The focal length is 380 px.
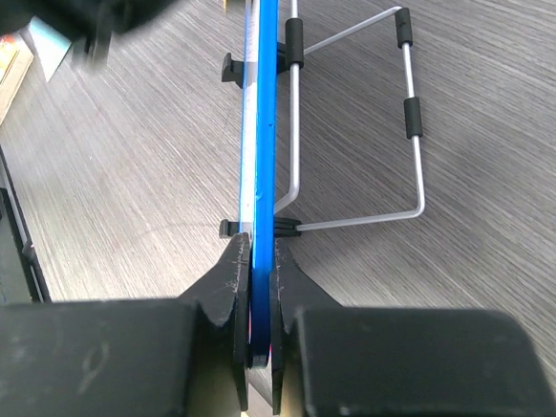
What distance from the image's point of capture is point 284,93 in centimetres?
33.8

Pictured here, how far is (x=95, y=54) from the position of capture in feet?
0.631

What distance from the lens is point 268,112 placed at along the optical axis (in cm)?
11.5

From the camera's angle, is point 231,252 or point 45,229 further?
point 45,229

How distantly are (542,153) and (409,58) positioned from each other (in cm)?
11.1

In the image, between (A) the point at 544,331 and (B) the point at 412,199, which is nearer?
(A) the point at 544,331

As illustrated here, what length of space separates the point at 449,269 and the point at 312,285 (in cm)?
17.8

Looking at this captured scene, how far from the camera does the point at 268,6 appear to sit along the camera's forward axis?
11.8 cm

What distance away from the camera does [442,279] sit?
0.244 m

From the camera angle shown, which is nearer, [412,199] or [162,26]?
[412,199]

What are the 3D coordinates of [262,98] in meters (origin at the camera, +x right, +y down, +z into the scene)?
(-0.005, -0.034, 0.115)

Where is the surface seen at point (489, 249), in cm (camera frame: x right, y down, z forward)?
(13.0, 2.5, 23.2)

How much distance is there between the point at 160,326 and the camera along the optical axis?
3.8 centimetres

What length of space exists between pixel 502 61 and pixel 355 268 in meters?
0.170

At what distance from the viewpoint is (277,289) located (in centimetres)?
9.5

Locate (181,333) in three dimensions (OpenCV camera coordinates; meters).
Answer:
(-0.011, 0.014, 0.041)

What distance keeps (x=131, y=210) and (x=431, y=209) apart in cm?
32.8

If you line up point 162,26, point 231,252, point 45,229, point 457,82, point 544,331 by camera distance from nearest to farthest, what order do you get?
point 231,252 < point 544,331 < point 457,82 < point 162,26 < point 45,229

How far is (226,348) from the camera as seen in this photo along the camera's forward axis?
2.55 inches

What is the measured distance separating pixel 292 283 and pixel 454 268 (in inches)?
7.16

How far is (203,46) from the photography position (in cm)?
41.1

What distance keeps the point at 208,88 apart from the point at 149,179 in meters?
0.123

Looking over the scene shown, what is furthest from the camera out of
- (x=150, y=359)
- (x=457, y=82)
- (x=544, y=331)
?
(x=457, y=82)
